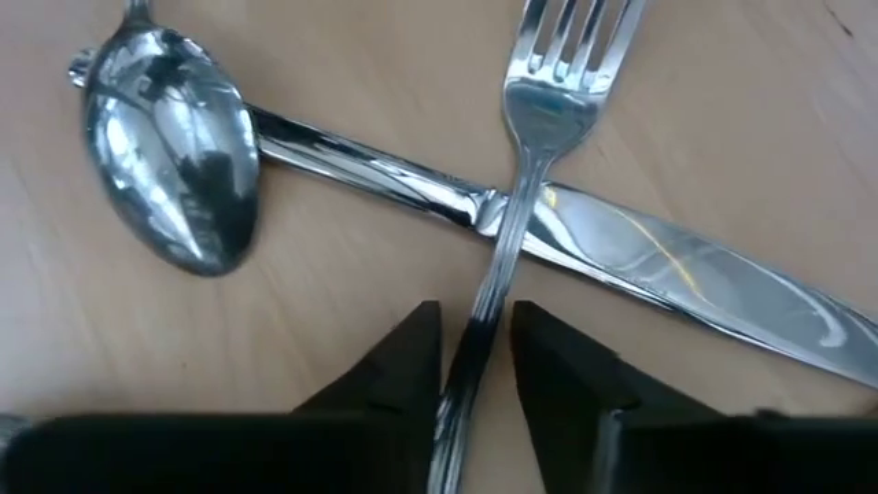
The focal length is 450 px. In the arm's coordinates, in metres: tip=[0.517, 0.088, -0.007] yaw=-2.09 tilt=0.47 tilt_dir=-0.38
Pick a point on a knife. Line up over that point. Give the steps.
Knife: at (576, 240)
Going straight down, the gripper lands at: (479, 321)
Error right in the picture ≈ 0.022 m
Error up in the picture ≈ 0.018 m
Picture right, in the arm's axes = (cos(yaw), sin(yaw)) = (cos(-2.09), sin(-2.09)) = (-0.496, -0.868)
Picture up, in the arm's axes = (-sin(yaw), cos(yaw)) = (0.868, -0.496)
Move = error right × picture right + error up × picture up = 0.022 × (-0.496, -0.868) + 0.018 × (0.868, -0.496) = (0.005, -0.028) m
Target = tip + move = (0.517, 0.088) + (0.005, -0.028) = (0.522, 0.060) m
Distance to move = √(0.005² + (-0.028)²) = 0.028 m
Lined up before moving (within 0.02 m)? 0.028 ≥ 0.02, so no
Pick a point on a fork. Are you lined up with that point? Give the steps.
Fork: at (528, 163)
Going straight down, the gripper lands at: (479, 321)
Error right in the picture ≈ 0.011 m
Error up in the picture ≈ 0.036 m
Picture right, in the arm's axes = (cos(yaw), sin(yaw)) = (cos(-2.09), sin(-2.09)) = (-0.496, -0.868)
Picture up, in the arm's axes = (-sin(yaw), cos(yaw)) = (0.868, -0.496)
Move = error right × picture right + error up × picture up = 0.011 × (-0.496, -0.868) + 0.036 × (0.868, -0.496) = (0.026, -0.027) m
Target = tip + move = (0.517, 0.088) + (0.026, -0.027) = (0.543, 0.061) m
Distance to move = √(0.026² + (-0.027)²) = 0.037 m
Lined up (within 0.02 m)? 0.037 ≥ 0.02, so no
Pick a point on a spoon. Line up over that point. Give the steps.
Spoon: at (173, 151)
Going straight down, the gripper lands at: (479, 321)
Error right in the picture ≈ -0.071 m
Error up in the picture ≈ 0.039 m
Picture right, in the arm's axes = (cos(yaw), sin(yaw)) = (cos(-2.09), sin(-2.09)) = (-0.496, -0.868)
Picture up, in the arm's axes = (-sin(yaw), cos(yaw)) = (0.868, -0.496)
Move = error right × picture right + error up × picture up = -0.071 × (-0.496, -0.868) + 0.039 × (0.868, -0.496) = (0.069, 0.042) m
Target = tip + move = (0.517, 0.088) + (0.069, 0.042) = (0.586, 0.130) m
Distance to move = √(0.069² + 0.042²) = 0.081 m
Lined up before moving (within 0.02 m)? 0.081 ≥ 0.02, so no
